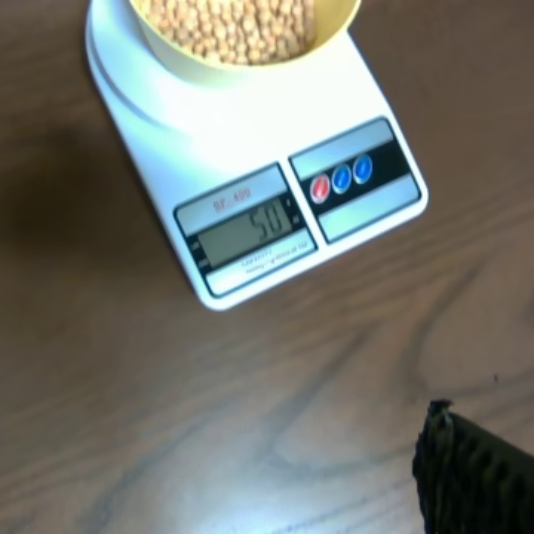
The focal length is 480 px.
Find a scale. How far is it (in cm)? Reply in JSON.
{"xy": [272, 156], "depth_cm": 27.3}
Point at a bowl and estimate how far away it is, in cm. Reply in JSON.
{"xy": [209, 73], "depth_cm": 22.4}
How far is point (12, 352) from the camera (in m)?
0.266
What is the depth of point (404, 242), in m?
0.295
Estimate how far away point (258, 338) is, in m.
0.278
